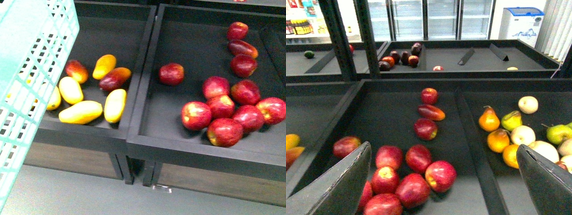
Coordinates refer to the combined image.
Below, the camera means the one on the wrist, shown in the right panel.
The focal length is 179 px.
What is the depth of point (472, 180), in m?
0.537
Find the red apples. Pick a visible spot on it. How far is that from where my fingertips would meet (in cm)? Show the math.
Where the fingertips would meet: pixel (442, 149), depth ≈ 10.0 cm
Red apples: pixel (440, 175), depth ≈ 48.3 cm
Forward = object depth − fingertip depth = 48.3 − 10.0 = 38.3 cm
Right of the fingertips ≈ 2.3 cm
Down from the fingertips ≈ 15.7 cm
Total distance = √(forward² + right² + down²) = √(38.3² + 2.3² + 15.7²) = 41.5 cm
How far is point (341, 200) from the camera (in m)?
0.072
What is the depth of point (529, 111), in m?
0.793
